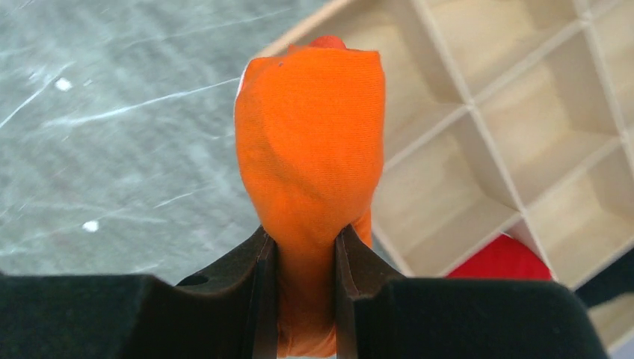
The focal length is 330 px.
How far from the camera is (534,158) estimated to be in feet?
1.046

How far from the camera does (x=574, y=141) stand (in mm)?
304

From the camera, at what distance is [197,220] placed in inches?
10.55

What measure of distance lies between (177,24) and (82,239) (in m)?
0.182

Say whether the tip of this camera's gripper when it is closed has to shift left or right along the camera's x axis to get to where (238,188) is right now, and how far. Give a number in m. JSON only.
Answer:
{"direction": "left", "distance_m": 0.064}

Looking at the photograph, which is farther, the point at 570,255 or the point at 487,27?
the point at 570,255

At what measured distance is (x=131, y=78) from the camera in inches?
9.15

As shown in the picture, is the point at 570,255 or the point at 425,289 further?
the point at 570,255

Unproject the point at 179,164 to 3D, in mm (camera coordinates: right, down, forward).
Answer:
(-113, -11, 254)

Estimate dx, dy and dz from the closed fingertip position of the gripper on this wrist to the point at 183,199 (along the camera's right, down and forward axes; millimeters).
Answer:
(-107, -1, 112)

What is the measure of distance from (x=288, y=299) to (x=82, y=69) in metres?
0.225

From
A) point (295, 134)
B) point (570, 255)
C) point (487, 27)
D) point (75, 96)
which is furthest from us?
point (570, 255)

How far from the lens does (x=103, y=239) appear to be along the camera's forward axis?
0.256 metres

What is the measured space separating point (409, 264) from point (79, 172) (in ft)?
0.929

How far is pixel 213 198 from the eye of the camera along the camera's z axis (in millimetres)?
266

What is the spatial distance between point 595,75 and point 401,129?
16.3cm

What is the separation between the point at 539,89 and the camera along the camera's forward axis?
302mm

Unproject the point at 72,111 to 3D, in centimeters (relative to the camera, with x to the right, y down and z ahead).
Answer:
(-17.9, -4.8, 23.0)

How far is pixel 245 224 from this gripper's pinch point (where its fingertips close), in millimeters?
143

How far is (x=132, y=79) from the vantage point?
0.764 feet

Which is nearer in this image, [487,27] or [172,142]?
[172,142]

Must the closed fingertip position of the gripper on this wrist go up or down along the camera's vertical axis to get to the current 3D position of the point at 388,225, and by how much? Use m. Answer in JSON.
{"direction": "down", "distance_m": 0.026}

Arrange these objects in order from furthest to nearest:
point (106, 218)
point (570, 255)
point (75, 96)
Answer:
point (570, 255) → point (106, 218) → point (75, 96)

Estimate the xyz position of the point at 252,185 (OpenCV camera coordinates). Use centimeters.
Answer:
(-2.3, 0.3, 10.7)

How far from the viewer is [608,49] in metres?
0.301

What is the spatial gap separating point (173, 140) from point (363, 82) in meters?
0.193

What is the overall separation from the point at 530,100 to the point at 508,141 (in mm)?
42
